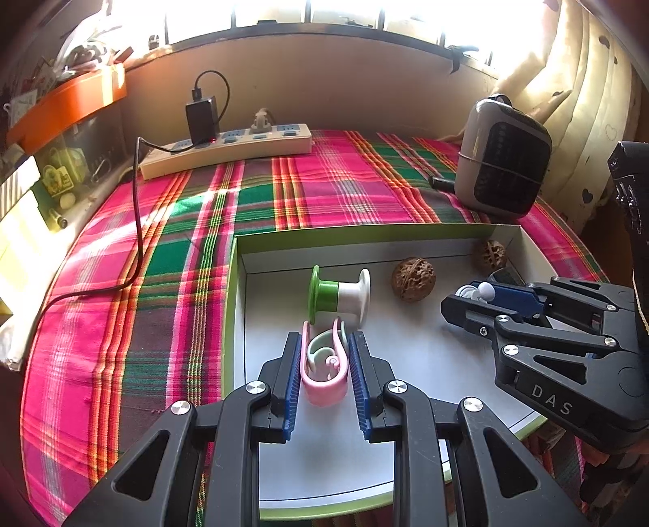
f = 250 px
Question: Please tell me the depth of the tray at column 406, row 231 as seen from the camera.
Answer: approximately 16.4 centimetres

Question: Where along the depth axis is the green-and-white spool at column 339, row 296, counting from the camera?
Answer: approximately 13.1 centimetres

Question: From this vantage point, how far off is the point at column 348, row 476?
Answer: approximately 9.2 centimetres

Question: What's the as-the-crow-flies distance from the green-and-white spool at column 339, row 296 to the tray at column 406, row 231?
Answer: approximately 7.1 centimetres

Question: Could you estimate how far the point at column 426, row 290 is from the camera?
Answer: approximately 14.8 centimetres

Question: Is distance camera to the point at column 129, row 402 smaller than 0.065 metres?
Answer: nope

